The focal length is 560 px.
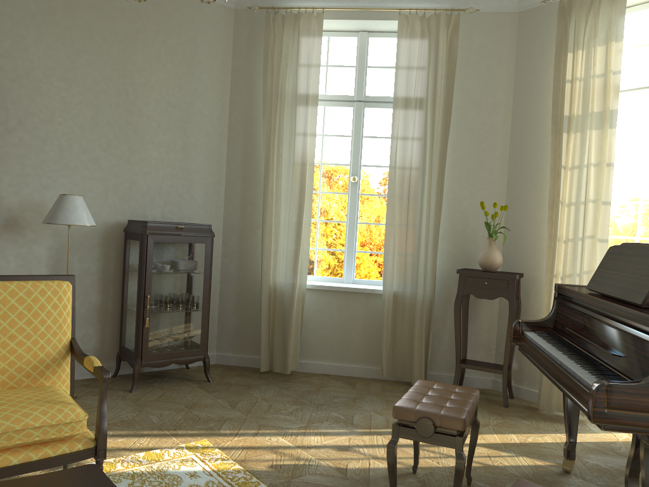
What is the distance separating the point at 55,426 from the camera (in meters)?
2.40

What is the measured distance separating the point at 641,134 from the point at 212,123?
3774 mm

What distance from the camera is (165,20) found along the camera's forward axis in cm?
507

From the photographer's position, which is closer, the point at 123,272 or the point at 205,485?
the point at 205,485

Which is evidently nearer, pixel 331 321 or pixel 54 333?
pixel 54 333

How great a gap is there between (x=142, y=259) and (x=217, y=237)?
1.09 metres

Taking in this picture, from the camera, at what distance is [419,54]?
5.14 m

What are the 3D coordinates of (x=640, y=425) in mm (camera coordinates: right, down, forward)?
(1162, 668, 2067)

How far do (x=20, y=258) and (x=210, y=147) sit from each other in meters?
1.93

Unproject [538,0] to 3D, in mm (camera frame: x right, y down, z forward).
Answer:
(1887, -2145, 4959)

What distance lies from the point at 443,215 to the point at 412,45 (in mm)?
1577

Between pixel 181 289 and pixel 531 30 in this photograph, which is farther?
pixel 531 30

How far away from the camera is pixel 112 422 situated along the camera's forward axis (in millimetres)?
3849

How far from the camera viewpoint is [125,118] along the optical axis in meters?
4.91

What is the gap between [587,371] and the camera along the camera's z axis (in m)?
2.53

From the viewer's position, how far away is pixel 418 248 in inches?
202

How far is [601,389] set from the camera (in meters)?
2.08

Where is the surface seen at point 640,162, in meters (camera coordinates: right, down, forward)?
(2.58, -0.66, 4.58)

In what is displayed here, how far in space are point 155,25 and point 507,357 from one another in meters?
4.22

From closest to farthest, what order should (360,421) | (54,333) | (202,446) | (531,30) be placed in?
(54,333) < (202,446) < (360,421) < (531,30)

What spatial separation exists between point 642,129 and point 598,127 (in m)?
0.51

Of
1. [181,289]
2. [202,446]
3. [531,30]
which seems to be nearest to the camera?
[202,446]

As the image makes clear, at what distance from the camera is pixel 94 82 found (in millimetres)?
4737
